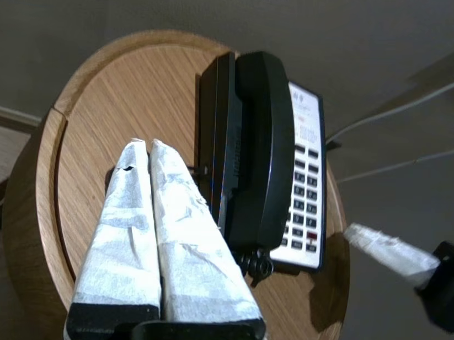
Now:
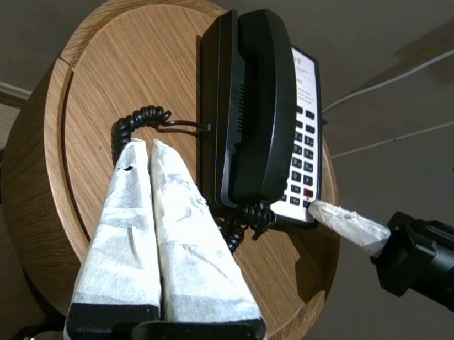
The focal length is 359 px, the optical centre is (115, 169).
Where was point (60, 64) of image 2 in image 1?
[54, 114]
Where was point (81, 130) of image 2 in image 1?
[75, 180]
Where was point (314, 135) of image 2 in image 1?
[318, 173]
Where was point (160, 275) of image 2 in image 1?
on the gripper
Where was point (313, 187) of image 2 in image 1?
[317, 229]
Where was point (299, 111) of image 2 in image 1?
[301, 150]
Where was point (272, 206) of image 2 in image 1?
[271, 253]
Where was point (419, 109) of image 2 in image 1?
[438, 132]
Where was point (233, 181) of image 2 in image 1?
[229, 227]
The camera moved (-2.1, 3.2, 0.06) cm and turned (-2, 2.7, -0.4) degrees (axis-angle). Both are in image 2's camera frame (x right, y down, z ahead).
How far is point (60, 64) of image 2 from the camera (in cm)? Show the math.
Match in image 1: (54, 114)
Lens distortion: small
With the camera's turn undone = (54, 114) rotated by (2, -2.7, 0.4) degrees = (36, 100)
Shift in y = 100 − 64 = 36 px
Pixels from centre = 100 − 169 = -69 px
Depth = (focal length × move down − pixels from centre × move ahead) ÷ shift = (359 × 3.2 − (-69) × 0.06) ÷ 36 = (1148.8 − (-4.14)) ÷ 36 = 1152.94 ÷ 36 = 32.0 cm
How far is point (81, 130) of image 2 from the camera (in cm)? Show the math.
Match in image 1: (75, 180)
Lens distortion: small
With the camera's turn undone = (75, 180) rotated by (2, -2.7, 0.4) degrees = (58, 167)
Shift in y = 167 − 130 = 37 px
Pixels from centre = 167 − 169 = -2 px
Depth = (focal length × move down − pixels from centre × move ahead) ÷ shift = (359 × 3.2 − (-2) × 0.06) ÷ 37 = (1148.8 − (-0.12)) ÷ 37 = 1148.92 ÷ 37 = 31.1 cm
